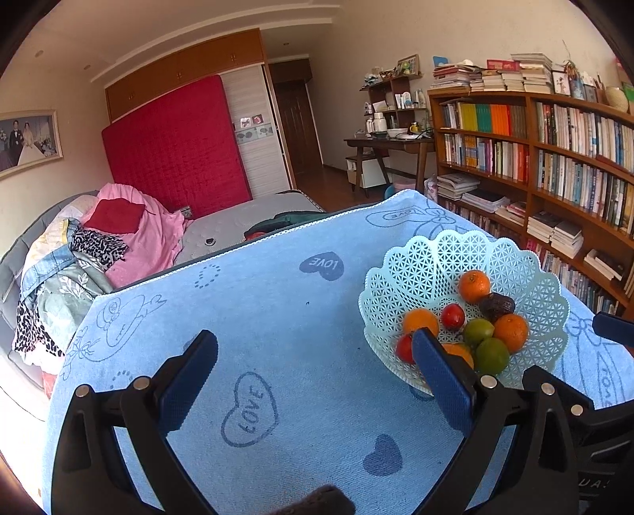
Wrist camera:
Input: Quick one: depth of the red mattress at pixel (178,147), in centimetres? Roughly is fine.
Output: Approximately 237 centimetres
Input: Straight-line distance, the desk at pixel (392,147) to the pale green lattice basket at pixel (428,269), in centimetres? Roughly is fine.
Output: Approximately 173 centimetres
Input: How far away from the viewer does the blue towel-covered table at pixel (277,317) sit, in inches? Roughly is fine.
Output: Approximately 11 inches
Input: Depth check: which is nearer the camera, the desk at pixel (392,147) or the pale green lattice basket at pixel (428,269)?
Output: The pale green lattice basket
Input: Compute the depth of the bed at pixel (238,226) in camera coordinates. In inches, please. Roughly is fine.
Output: Approximately 64 inches
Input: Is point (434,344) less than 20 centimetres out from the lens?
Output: Yes
